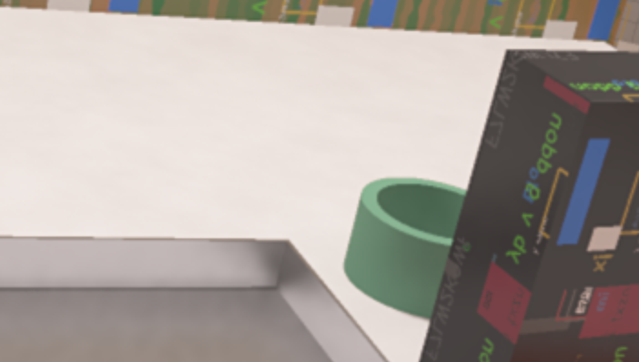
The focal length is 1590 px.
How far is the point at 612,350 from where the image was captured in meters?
0.752

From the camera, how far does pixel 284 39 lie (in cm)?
135.1

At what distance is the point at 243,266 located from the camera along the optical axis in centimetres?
89.0

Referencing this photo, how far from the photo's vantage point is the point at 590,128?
0.678 m

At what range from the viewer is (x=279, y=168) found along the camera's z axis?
1.084 meters

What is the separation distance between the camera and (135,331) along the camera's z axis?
0.822m
